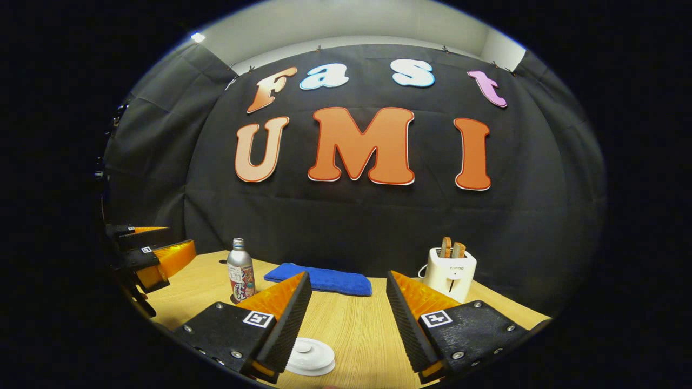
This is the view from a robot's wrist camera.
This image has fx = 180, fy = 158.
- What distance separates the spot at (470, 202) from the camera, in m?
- Roughly 0.487 meters.
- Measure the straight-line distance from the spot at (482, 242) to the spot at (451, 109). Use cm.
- I'd say 58.0 centimeters.
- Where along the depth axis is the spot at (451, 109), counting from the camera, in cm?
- It's 49.3 centimeters away.
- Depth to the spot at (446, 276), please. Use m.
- Around 0.321 meters.
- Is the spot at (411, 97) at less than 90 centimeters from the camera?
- Yes.
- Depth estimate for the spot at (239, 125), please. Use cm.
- It's about 74.4 centimeters away.
